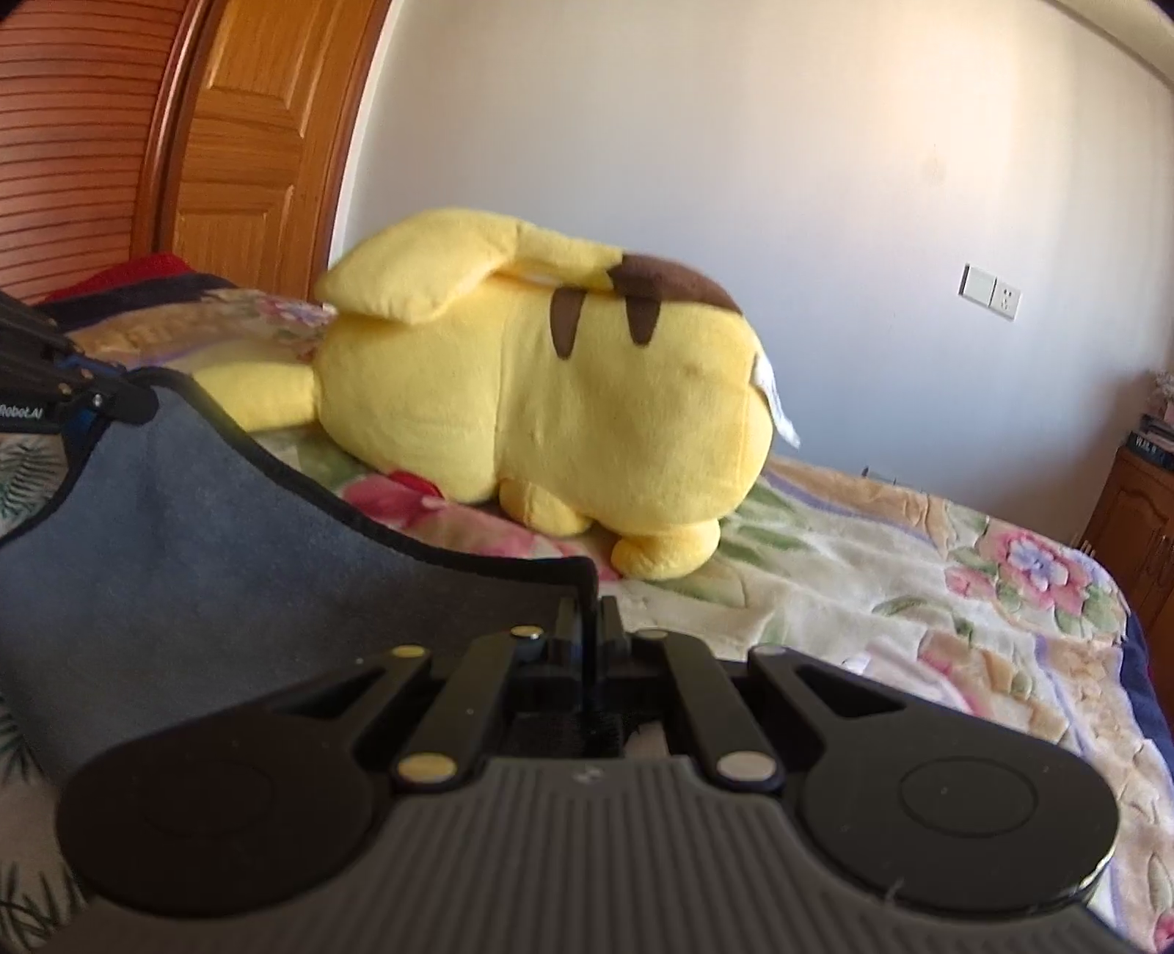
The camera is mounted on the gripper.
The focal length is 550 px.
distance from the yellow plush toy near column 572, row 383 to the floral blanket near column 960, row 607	414 mm
